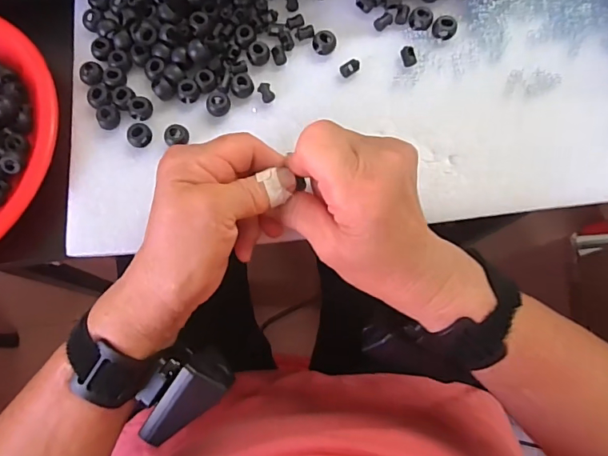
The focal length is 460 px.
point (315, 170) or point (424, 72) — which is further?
point (424, 72)

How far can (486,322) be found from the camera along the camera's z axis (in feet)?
0.91

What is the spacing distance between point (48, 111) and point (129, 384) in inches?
8.08

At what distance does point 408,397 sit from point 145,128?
0.33m

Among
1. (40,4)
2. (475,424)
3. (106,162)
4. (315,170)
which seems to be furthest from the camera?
(475,424)

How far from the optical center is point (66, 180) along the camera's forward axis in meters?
0.32

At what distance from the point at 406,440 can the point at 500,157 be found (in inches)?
8.21

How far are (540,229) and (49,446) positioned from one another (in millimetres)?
1022

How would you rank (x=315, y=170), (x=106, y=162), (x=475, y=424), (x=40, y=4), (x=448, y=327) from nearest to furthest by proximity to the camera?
(x=315, y=170), (x=448, y=327), (x=106, y=162), (x=40, y=4), (x=475, y=424)

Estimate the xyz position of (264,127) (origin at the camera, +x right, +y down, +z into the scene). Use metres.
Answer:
(-0.031, -0.076, 0.341)

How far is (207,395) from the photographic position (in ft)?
0.91

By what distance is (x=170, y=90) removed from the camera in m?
0.33

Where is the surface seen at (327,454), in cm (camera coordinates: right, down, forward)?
(1.4, 14.4, 29.8)

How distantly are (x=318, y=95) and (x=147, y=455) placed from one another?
343 millimetres

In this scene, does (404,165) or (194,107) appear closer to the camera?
(404,165)

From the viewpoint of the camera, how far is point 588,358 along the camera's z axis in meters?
0.30

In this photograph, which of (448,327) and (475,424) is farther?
(475,424)

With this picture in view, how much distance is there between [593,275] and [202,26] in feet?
1.75

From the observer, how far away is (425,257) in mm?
268

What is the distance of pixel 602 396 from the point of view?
29.2cm

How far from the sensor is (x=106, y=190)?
0.32 m

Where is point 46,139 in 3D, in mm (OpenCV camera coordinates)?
(-187, -64, 312)

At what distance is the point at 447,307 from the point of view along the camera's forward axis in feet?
0.90
